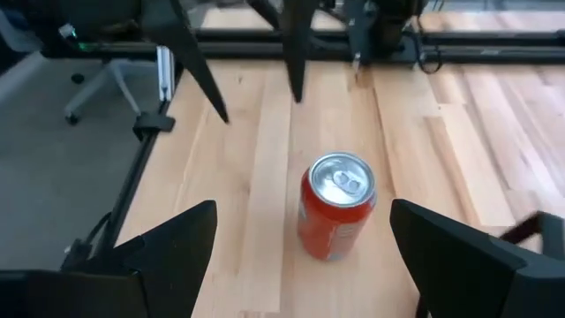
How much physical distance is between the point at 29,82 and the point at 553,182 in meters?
2.414

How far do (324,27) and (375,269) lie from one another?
46.0cm

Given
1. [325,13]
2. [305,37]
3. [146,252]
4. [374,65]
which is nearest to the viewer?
[146,252]

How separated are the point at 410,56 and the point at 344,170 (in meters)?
0.357

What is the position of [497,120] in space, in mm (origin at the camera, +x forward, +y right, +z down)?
(426, 327, -60)

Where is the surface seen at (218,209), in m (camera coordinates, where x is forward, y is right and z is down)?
(0.351, -0.076, 0.061)

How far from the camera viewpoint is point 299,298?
0.955 ft

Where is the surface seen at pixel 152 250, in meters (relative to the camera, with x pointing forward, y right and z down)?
(0.067, -0.030, 0.021)

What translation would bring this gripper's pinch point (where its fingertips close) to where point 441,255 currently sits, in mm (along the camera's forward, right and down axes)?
(-32, 34, 8)

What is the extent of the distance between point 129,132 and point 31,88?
816 mm

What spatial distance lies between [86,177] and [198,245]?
153.6 centimetres

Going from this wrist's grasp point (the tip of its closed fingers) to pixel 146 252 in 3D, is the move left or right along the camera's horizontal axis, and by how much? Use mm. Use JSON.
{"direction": "left", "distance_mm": 42}

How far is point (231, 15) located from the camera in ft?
1.989

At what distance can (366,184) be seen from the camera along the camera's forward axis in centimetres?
23.0

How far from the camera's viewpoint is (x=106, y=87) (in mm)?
1713

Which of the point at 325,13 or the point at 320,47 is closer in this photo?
the point at 320,47

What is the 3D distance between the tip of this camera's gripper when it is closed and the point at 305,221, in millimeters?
159

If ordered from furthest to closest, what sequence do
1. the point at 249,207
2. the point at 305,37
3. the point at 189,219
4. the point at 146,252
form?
1. the point at 249,207
2. the point at 305,37
3. the point at 189,219
4. the point at 146,252

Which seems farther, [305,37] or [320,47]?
[320,47]

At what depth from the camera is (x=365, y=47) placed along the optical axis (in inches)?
19.53

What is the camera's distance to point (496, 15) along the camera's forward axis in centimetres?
58.1

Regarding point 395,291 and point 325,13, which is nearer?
point 395,291

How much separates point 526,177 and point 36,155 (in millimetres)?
1871

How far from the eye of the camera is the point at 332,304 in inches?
11.28

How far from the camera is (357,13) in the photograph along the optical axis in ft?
1.795

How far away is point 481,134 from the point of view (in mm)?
411

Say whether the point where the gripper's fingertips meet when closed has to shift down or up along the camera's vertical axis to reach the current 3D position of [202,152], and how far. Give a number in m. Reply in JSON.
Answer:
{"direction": "up", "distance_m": 0.030}
